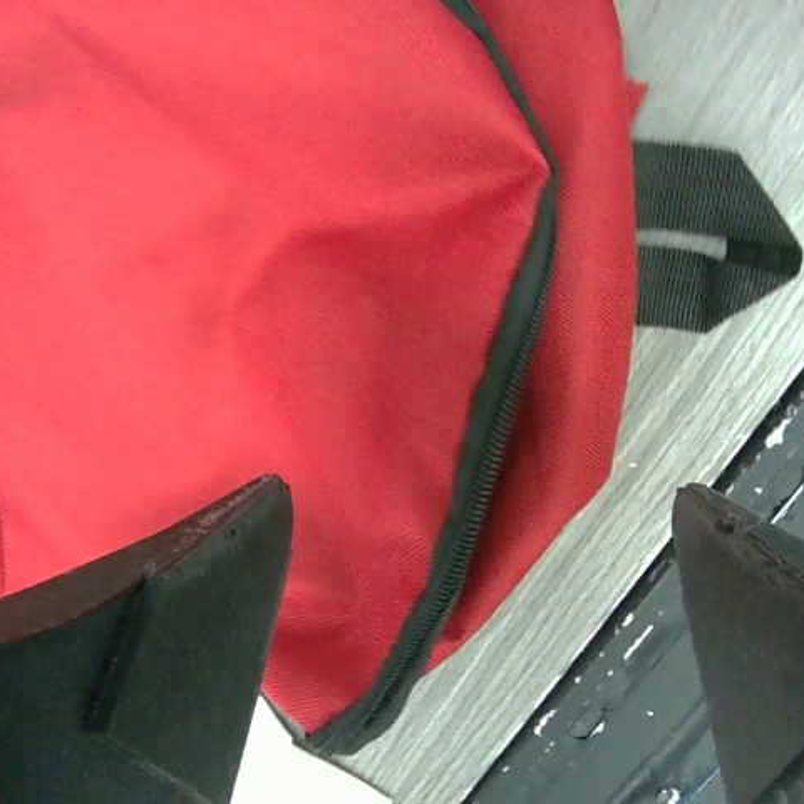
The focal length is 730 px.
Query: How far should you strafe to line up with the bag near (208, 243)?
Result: left 2.9 in
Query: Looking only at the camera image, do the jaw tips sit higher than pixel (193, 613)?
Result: yes
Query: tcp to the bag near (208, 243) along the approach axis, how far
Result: 3.1 in
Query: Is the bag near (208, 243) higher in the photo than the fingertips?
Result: yes
